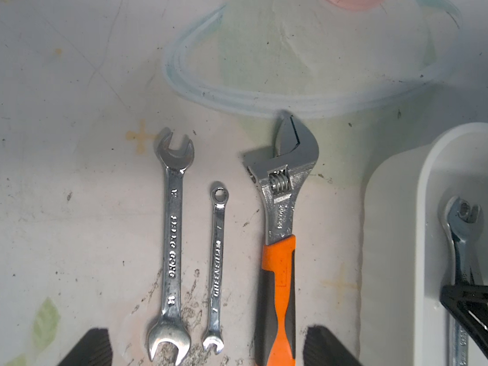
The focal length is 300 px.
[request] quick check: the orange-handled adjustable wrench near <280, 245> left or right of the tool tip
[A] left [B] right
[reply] B
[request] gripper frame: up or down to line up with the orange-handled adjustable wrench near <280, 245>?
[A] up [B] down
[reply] B
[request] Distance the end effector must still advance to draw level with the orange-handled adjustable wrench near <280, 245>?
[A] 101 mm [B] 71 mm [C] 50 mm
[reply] A
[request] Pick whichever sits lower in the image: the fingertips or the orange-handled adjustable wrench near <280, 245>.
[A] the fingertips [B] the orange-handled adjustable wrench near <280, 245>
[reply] A
